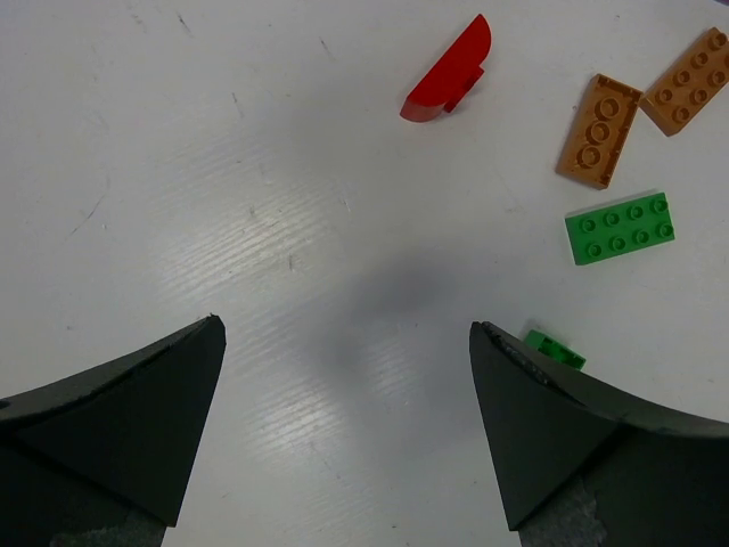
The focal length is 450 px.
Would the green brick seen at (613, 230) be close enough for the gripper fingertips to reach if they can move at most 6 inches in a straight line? No
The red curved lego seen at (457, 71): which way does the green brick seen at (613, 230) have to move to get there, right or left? Left
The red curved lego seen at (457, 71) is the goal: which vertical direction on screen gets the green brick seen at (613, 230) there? Up
